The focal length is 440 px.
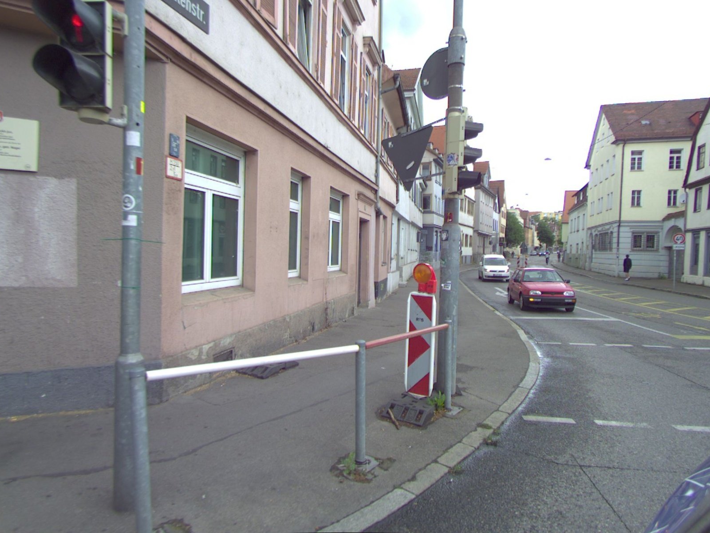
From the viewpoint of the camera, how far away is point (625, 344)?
28.2 feet

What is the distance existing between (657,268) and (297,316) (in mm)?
38202

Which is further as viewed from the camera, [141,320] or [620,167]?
[620,167]

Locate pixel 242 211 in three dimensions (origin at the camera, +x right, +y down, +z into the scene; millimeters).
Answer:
(-1560, -735, 6064)

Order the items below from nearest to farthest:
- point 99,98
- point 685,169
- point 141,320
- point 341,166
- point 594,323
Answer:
point 99,98 → point 141,320 → point 341,166 → point 594,323 → point 685,169

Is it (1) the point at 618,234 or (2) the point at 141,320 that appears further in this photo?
(1) the point at 618,234

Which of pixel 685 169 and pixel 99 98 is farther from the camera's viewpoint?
pixel 685 169

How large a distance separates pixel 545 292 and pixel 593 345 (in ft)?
20.2

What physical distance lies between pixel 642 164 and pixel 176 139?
4592cm

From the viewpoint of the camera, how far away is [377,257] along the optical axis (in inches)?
609

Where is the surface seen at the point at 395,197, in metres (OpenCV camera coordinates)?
(1.67, -2.77, 18.49)

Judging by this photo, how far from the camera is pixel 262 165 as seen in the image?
609 cm

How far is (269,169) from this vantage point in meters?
6.30

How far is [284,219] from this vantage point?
693 cm

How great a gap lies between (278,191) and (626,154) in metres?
38.6

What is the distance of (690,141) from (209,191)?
4171 centimetres

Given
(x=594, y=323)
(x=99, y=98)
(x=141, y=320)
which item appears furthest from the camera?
(x=594, y=323)

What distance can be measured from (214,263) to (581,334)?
8.20 meters

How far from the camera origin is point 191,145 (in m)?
4.87

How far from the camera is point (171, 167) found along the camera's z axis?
13.7 ft

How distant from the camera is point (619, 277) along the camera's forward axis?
3492 cm

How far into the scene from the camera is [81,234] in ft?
12.5

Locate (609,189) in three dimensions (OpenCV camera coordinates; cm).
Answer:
(2291, -664, 4010)
